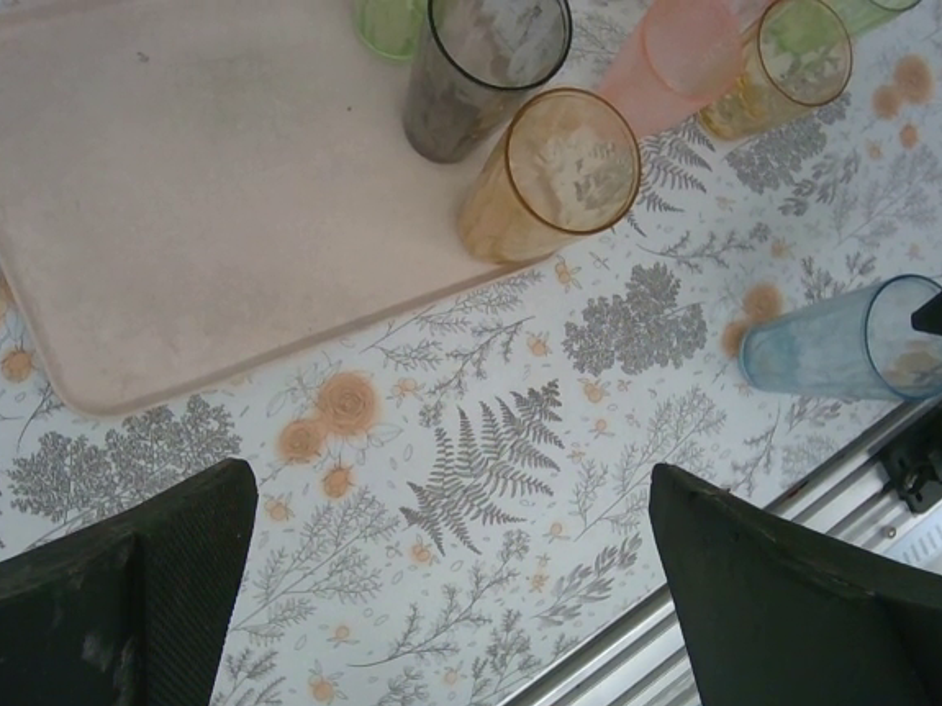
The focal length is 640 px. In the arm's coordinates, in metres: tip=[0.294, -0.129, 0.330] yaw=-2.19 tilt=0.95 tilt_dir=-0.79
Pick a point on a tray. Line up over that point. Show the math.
Tray: pixel (207, 213)
Spot straight below the gripper: (349, 448)
Offset right in the picture ≈ -0.100 m
Offset up in the picture ≈ 0.161 m
Picture right, in the arm's axes = (cos(yaw), sin(yaw)) = (cos(-2.19), sin(-2.19)) = (-0.580, -0.814)
Picture up, in the arm's axes = (-sin(yaw), cos(yaw)) = (0.814, -0.580)
Move = offset right * picture right + offset up * picture up = -0.100 * (-0.580, -0.814) + 0.161 * (0.814, -0.580) = (0.189, -0.012) m
New position = tip + move = (0.294, -0.129) + (0.189, -0.012) = (0.483, -0.141) m
Length of the move = sqrt(0.189^2 + (-0.012)^2) = 0.189 m
Lined up before moving (within 0.02 m)? 0.189 >= 0.02, so no
